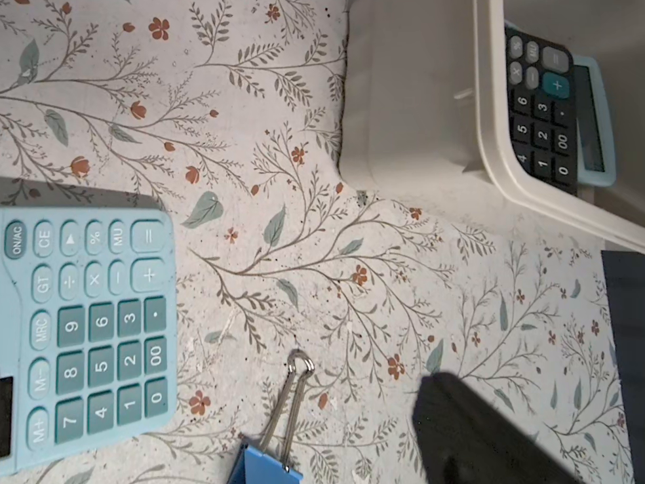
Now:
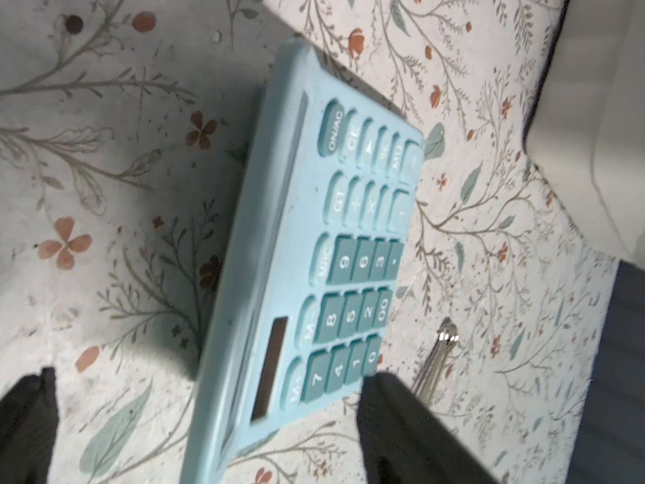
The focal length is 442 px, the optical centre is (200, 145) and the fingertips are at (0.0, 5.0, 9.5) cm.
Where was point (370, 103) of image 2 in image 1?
[70, 209]
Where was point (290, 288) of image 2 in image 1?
[4, 356]
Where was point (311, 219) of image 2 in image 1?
[16, 303]
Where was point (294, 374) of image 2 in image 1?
[33, 420]
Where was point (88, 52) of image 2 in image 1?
out of view
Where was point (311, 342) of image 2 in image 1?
[51, 393]
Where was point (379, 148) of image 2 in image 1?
[88, 236]
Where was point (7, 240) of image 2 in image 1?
out of view
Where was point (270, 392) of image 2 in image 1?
[10, 436]
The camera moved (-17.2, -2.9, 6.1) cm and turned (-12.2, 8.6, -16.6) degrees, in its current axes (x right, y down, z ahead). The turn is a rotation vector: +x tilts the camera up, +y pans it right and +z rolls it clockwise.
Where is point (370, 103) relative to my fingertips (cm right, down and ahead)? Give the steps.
Same point in image 1: (70, 209)
Lens distortion: small
With the camera's turn undone = (70, 209) rotated by (12.2, -8.6, 16.6) degrees = (-6, 64)
Shift in x = -6 - 370 = -376 px
Pixels from centre = -6 - 200 = -206 px
Depth = (focal length * move right - pixels from centre * move ahead) / shift = (442 * (-17.2) - (-206) * 6.1) / (-376) = (-7602.4 - (-1256.6)) / (-376) = -6345.8 / (-376) = 16.9 cm
Right of the camera = (x - centre x) * depth / focal length = (370 - 200) * 16.9 / 442 = 6.5 cm
Down from the camera = (y - centre y) * depth / focal length = (103 - 145) * 16.9 / 442 = -1.6 cm
Offset = (right, down, depth) - fingertips = (6.5, -1.6, 16.9) - (0.0, 5.0, 9.5) = (6.5, -6.6, 7.4) cm
If I closed now, would that point be between the fingertips? no
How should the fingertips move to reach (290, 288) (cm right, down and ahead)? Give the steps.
Same point in image 1: (4, 356)
Lens distortion: small
With the camera's turn undone = (4, 356) rotated by (12.2, -8.6, 16.6) degrees = (-107, 190)
Shift in x = -107 - 290 = -397 px
Pixels from centre = -107 - 200 = -307 px
Depth = (focal length * move right - pixels from centre * move ahead) / shift = (442 * (-17.2) - (-307) * 6.1) / (-397) = (-7602.4 - (-1872.7)) / (-397) = -5729.7 / (-397) = 14.4 cm
Right of the camera: about 2.9 cm
Down from the camera: about 4.4 cm
Offset = (right, down, depth) - fingertips = (2.9, 4.4, 14.4) - (0.0, 5.0, 9.5) = (2.9, -0.6, 4.9) cm
If I closed now, would that point be between the fingertips? no
